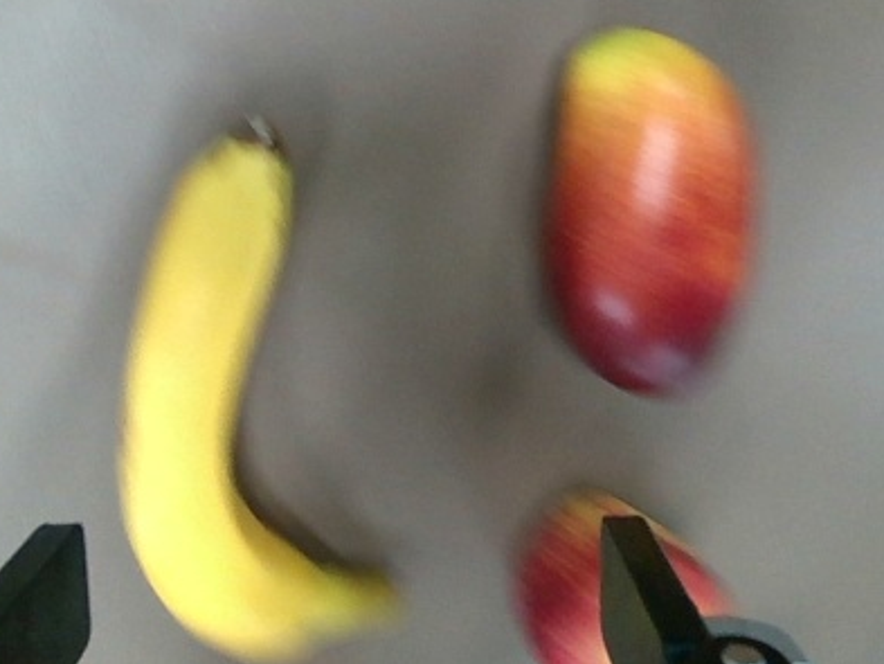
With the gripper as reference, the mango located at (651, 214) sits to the right.
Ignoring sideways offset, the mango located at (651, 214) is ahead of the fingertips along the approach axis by 0.103 metres.
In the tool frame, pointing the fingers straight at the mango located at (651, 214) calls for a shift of 0.084 metres to the right and 0.052 metres up.
